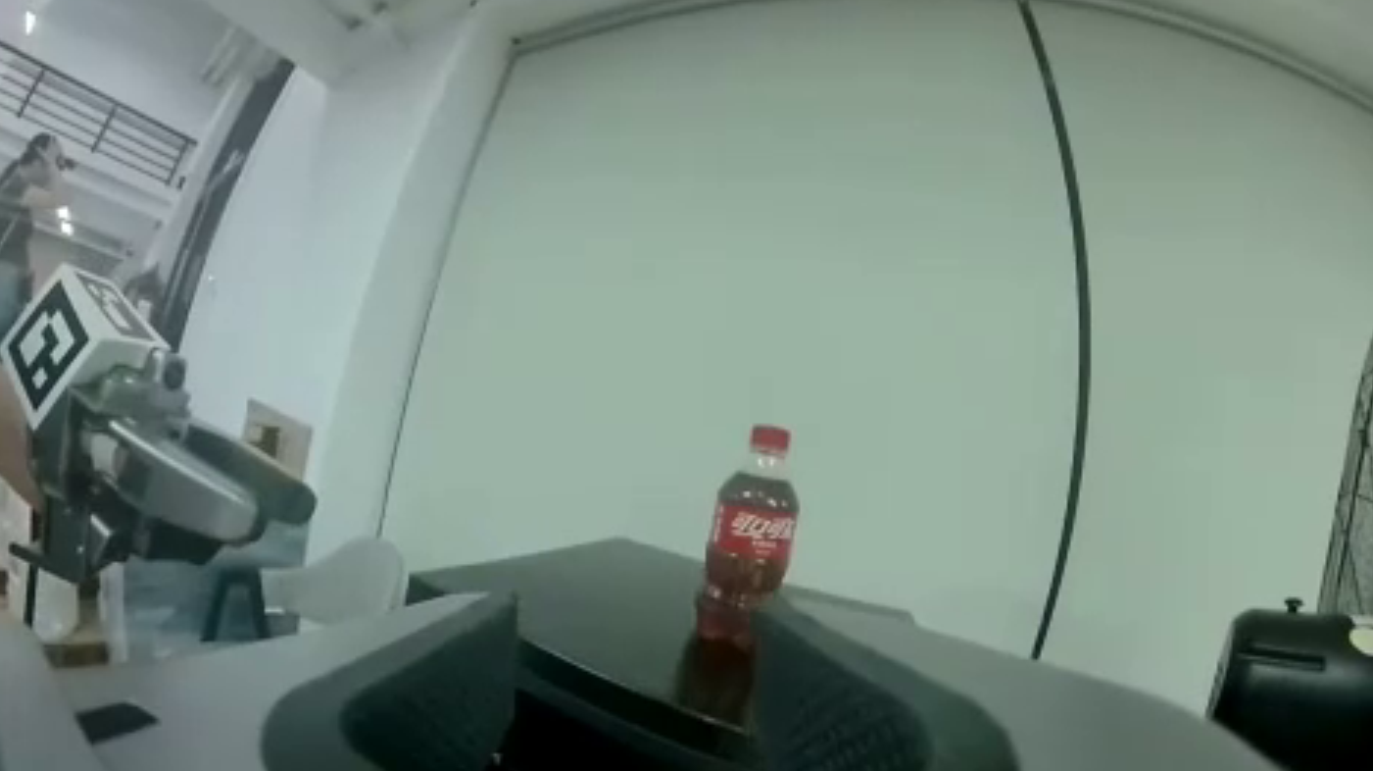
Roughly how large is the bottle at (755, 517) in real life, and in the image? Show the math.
Physical size: about 12.8 cm
Edge pixels: (737, 607), (774, 429)
Apparent size = sqrt((774 - 737)^2 + (607 - 429)^2) = 182 px
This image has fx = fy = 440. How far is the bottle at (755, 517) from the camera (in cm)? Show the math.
Distance from the camera = focal length * physical size / apparent size = 440 * 12.8 / 182 = 30.9 cm
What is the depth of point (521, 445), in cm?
110.4
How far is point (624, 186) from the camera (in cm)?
113.4
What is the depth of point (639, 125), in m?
1.158
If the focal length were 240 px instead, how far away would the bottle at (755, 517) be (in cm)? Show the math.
Distance from the camera = focal length * physical size / apparent size = 240 * 12.8 / 182 = 16.9 cm
